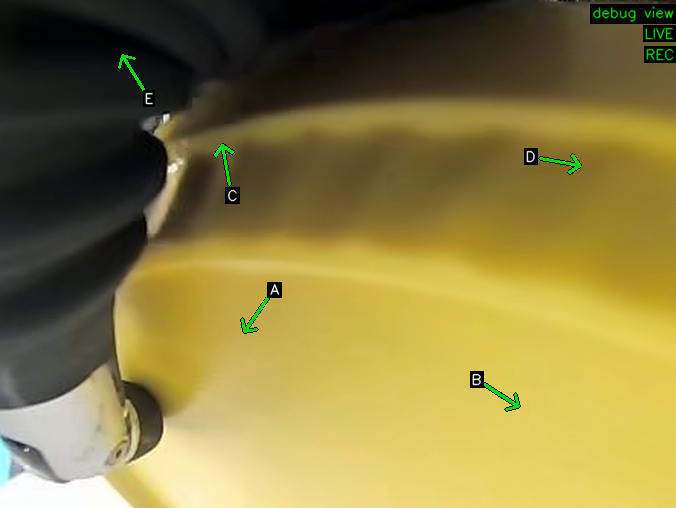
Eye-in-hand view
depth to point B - 7.2 cm
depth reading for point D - 5.7 cm
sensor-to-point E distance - 5.5 cm
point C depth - 7.8 cm
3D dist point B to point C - 6.0 cm
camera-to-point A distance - 8.7 cm
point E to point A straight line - 4.9 cm
